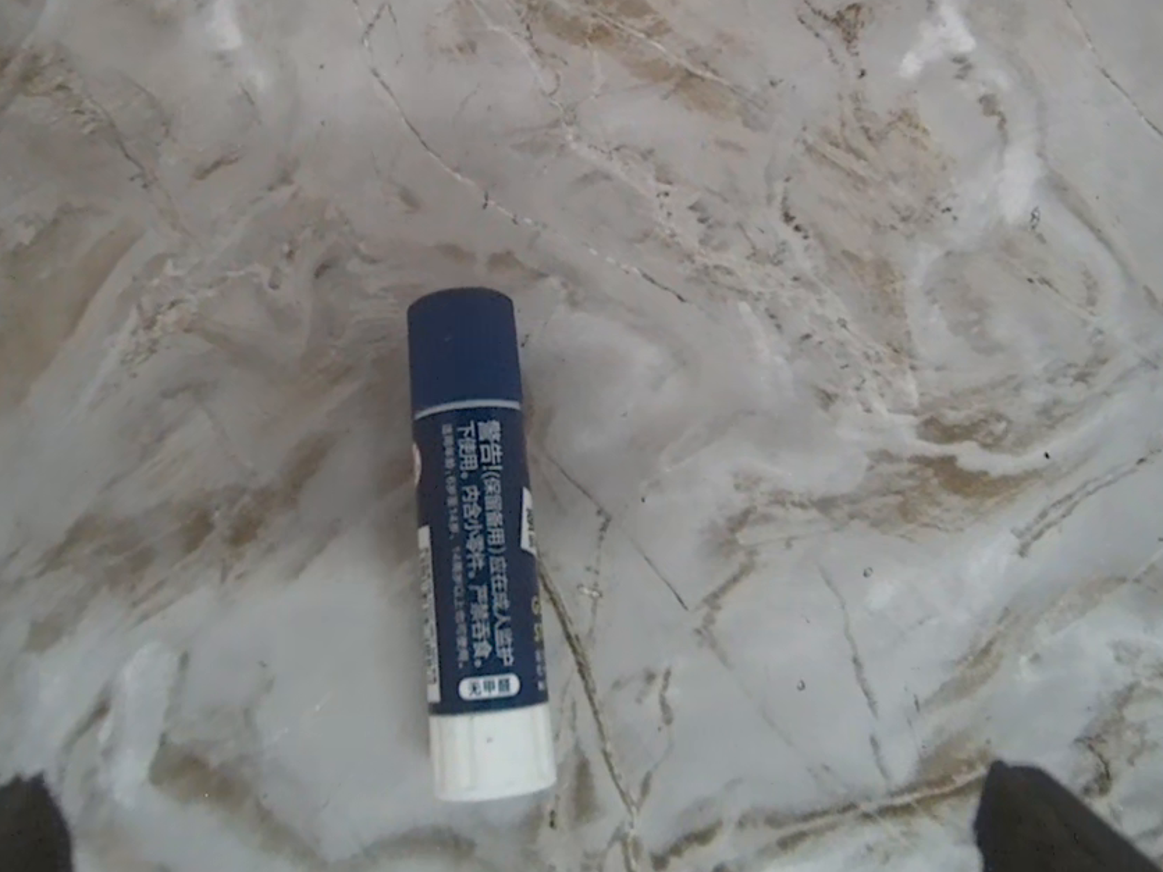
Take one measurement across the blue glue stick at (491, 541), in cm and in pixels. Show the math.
Actual span ≈ 2.4 cm
Edge pixels: (418, 548), (532, 538)
Apparent span = √((532 − 418)² + (548 − 538)²) = 114 px
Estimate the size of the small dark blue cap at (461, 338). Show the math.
Actual span ≈ 2.3 cm
Edge pixels: (457, 288), (467, 399)
Apparent span = √((467 − 457)² + (399 − 288)²) = 111 px
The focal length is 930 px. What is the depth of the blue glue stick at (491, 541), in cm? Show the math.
Distance = focal length × actual span / apparent span = 930 × 2.4 / 114 = 19.6 cm
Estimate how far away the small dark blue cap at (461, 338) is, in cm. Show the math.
Distance = focal length × actual span / apparent span = 930 × 2.3 / 111 = 19.3 cm
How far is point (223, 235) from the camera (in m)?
0.23
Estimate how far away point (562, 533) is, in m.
0.22
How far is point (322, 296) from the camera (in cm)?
23.2
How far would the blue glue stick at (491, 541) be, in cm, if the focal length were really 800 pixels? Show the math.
Distance = focal length × actual span / apparent span = 800 × 2.4 / 114 = 16.8 cm
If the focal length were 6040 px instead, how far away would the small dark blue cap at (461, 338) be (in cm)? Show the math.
Distance = focal length × actual span / apparent span = 6040 × 2.3 / 111 = 125.2 cm
